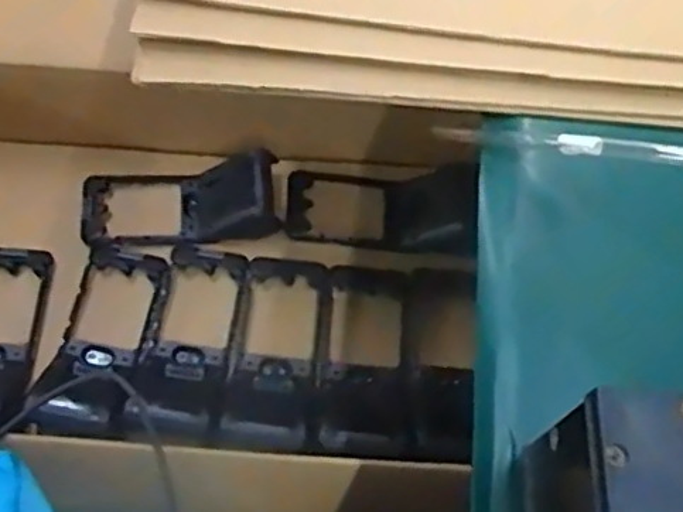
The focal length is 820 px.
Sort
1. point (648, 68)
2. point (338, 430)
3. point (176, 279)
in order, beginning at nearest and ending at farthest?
point (648, 68) < point (338, 430) < point (176, 279)

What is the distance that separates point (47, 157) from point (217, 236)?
7.65 inches

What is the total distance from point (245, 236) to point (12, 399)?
24.6 centimetres

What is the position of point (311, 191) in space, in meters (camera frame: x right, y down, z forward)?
(-0.028, -0.061, 0.776)

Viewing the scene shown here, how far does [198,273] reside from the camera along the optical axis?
29.16 inches

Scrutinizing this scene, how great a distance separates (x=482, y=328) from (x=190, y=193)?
1.431 ft

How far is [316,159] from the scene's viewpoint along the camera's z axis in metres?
0.80

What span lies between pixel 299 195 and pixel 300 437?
0.24 metres

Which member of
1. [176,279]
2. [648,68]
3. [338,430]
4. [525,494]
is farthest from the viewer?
[176,279]

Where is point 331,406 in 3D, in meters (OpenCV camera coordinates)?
(-0.008, 0.121, 0.661)

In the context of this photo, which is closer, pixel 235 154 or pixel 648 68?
pixel 648 68

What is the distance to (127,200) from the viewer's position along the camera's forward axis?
0.77m

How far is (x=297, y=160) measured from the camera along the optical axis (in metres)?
0.80

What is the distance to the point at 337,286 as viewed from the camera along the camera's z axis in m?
0.74

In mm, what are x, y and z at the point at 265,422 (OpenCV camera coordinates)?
(-60, 130, 639)

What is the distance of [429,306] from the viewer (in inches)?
28.77

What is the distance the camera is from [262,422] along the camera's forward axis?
25.17 inches

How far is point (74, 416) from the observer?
0.63m

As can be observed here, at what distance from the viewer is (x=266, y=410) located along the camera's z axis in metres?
0.65

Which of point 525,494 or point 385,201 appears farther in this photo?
point 385,201

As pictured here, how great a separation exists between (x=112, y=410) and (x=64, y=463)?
0.07 meters

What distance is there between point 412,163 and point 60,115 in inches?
13.28
